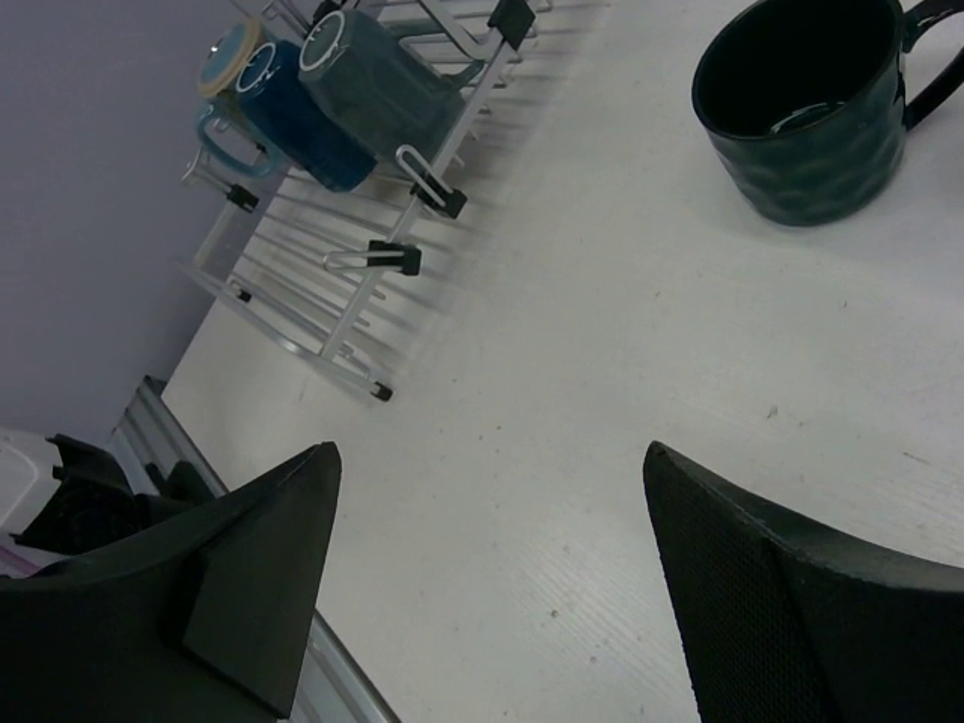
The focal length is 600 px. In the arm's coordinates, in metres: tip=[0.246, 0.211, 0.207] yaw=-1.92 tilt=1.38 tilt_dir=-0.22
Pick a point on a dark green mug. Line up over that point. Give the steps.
Dark green mug: pixel (771, 71)
Going straight down, the gripper lands at: (721, 551)
Error right in the picture ≈ 0.083 m
Error up in the picture ≈ 0.233 m
Picture right, in the arm's axes = (cos(yaw), sin(yaw)) = (cos(-1.92), sin(-1.92)) = (-0.342, -0.940)
Picture up, in the arm's axes = (-sin(yaw), cos(yaw)) = (0.940, -0.342)
Move = error right * picture right + error up * picture up = 0.083 * (-0.342, -0.940) + 0.233 * (0.940, -0.342) = (0.191, -0.158) m
New position = tip + move = (0.246, 0.211) + (0.191, -0.158) = (0.437, 0.053) m
Distance to move = sqrt(0.191^2 + (-0.158)^2) = 0.248 m
Already lined up (within 0.02 m)? 0.248 >= 0.02, so no
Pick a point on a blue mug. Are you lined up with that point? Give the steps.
Blue mug: pixel (276, 101)
Going straight down, the gripper lands at: (721, 551)
Error right in the picture ≈ -0.234 m
Error up in the picture ≈ 0.337 m
Picture right, in the arm's axes = (cos(yaw), sin(yaw)) = (cos(-1.92), sin(-1.92)) = (-0.342, -0.940)
Picture up, in the arm's axes = (-sin(yaw), cos(yaw)) = (0.940, -0.342)
Move = error right * picture right + error up * picture up = -0.234 * (-0.342, -0.940) + 0.337 * (0.940, -0.342) = (0.397, 0.105) m
New position = tip + move = (0.246, 0.211) + (0.397, 0.105) = (0.643, 0.316) m
Distance to move = sqrt(0.397^2 + 0.105^2) = 0.411 m
Lined up (within 0.02 m)? 0.411 >= 0.02, so no
